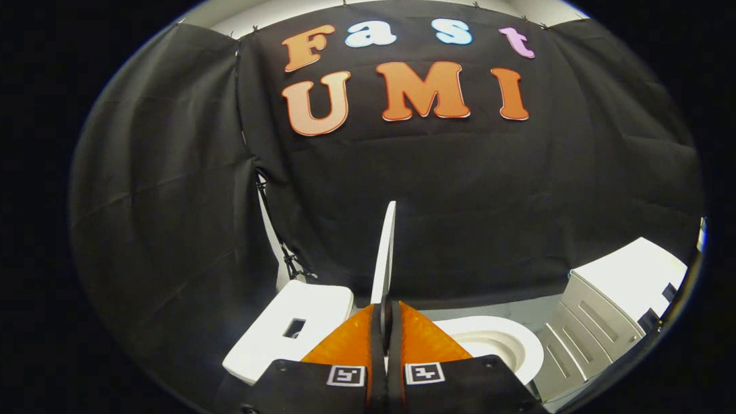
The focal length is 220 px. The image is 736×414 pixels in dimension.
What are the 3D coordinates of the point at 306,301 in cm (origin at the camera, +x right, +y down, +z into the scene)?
(-18.8, 31.8, 56.7)

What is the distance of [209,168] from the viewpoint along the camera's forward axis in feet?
2.66

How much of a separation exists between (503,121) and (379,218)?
911 mm

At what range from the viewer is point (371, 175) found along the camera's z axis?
1.12 meters

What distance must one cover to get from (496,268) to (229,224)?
164.8 centimetres

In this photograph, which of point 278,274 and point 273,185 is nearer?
point 273,185

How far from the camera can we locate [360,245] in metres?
1.36

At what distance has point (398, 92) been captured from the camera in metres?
0.90

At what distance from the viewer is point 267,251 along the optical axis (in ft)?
4.56

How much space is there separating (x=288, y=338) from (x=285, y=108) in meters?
1.18

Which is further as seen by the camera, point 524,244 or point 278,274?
point 278,274

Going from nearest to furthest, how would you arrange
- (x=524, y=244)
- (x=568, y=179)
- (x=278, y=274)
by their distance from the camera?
(x=568, y=179)
(x=524, y=244)
(x=278, y=274)

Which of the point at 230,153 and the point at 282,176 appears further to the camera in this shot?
the point at 282,176

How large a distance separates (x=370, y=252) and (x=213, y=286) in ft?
3.25

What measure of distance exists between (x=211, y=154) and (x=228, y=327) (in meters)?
1.03

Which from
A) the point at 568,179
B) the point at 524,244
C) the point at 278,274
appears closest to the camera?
the point at 568,179

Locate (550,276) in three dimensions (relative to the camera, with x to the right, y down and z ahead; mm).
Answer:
(1369, 598, 1118)

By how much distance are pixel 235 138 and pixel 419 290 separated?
1611mm

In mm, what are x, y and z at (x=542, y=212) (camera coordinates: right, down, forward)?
(1027, 31, 974)

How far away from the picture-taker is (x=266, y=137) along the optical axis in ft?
3.54

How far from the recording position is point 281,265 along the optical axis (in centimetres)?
160.4

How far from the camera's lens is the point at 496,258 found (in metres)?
1.17

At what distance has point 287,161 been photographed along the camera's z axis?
3.958ft
